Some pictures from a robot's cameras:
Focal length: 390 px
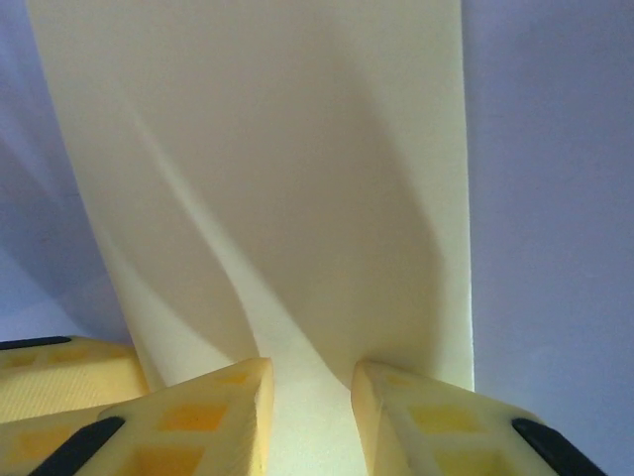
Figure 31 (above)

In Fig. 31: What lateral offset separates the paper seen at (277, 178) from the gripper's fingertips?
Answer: 9 millimetres left
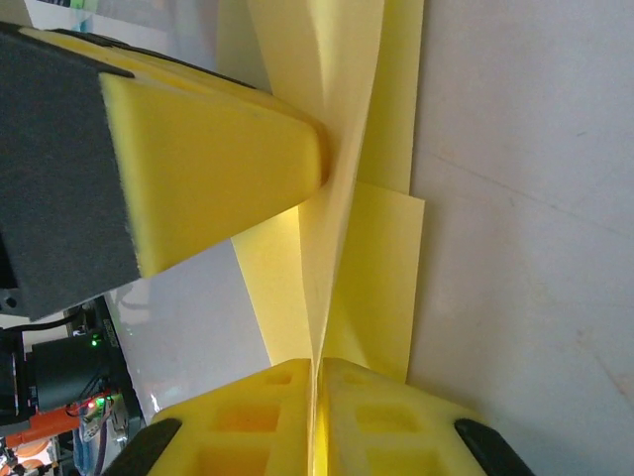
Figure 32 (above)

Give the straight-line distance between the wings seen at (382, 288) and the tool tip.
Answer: approximately 27 millimetres
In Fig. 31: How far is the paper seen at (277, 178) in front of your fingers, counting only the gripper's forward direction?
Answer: approximately 11 millimetres
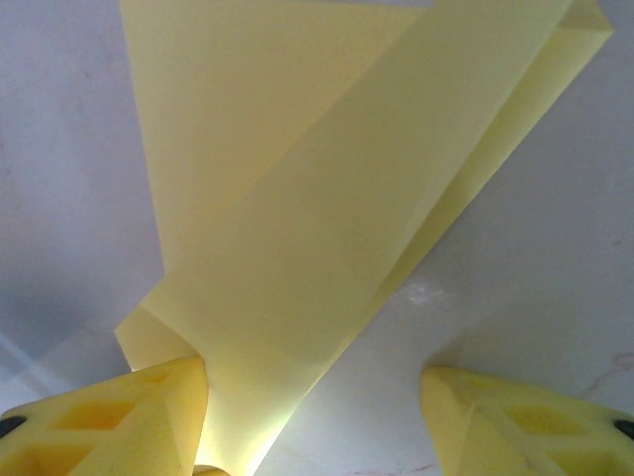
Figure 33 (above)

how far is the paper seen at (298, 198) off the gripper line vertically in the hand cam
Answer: 45 millimetres up
